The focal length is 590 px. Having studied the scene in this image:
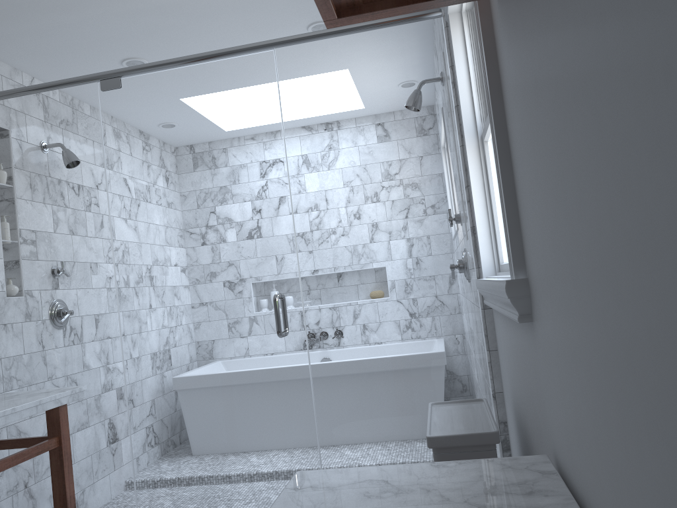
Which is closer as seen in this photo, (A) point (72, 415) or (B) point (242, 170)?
(A) point (72, 415)

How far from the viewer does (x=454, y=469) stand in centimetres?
119

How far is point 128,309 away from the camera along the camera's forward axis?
19.2 ft

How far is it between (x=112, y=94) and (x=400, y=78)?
3400 mm

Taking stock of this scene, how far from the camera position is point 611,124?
1.92 feet

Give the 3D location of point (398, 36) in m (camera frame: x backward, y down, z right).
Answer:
(-6.78, -2.51, 0.70)

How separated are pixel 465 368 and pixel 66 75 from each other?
4.75 metres

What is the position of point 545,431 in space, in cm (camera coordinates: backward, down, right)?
(-130, 39, 46)

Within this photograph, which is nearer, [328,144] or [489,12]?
[489,12]

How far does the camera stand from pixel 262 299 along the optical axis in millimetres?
6528

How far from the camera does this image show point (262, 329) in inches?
251

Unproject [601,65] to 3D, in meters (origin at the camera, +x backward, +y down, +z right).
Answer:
(-0.60, -0.19, 0.27)

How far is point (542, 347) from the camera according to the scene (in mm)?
1187

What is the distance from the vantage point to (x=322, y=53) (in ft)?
22.0

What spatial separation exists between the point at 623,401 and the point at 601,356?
0.26 feet

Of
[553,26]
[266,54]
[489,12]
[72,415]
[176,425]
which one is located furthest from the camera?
[266,54]

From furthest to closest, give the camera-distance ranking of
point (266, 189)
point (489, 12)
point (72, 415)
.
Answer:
point (266, 189), point (72, 415), point (489, 12)

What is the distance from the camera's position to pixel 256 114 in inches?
293

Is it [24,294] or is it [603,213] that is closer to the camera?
[603,213]

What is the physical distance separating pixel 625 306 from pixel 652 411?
11 centimetres

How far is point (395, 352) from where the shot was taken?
245 inches

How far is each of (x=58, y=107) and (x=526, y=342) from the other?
6.60 m

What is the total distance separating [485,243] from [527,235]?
1.01 metres
